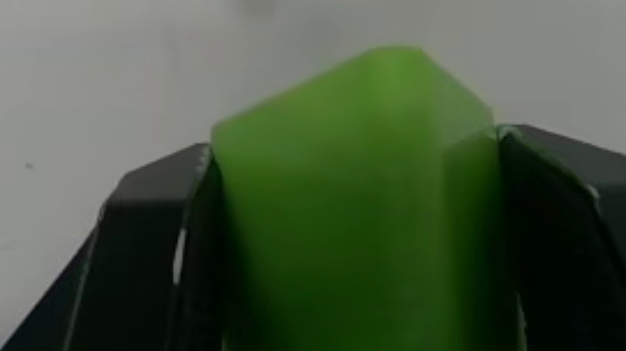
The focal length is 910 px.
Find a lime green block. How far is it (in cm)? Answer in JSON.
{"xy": [370, 285], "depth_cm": 7.9}
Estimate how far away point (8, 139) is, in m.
0.102
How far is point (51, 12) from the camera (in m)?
0.107
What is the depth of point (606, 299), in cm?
6.9
